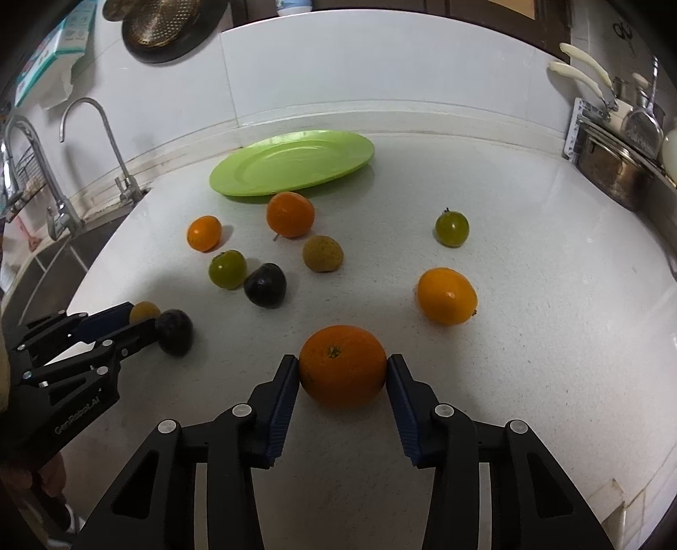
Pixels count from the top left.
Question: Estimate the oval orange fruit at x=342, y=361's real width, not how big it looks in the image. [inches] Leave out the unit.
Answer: 1.4

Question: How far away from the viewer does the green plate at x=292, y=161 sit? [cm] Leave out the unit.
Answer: 32.1

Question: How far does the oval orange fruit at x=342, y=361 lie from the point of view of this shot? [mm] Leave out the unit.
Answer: 100

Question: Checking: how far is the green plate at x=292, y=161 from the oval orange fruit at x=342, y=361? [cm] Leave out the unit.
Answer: 30.9

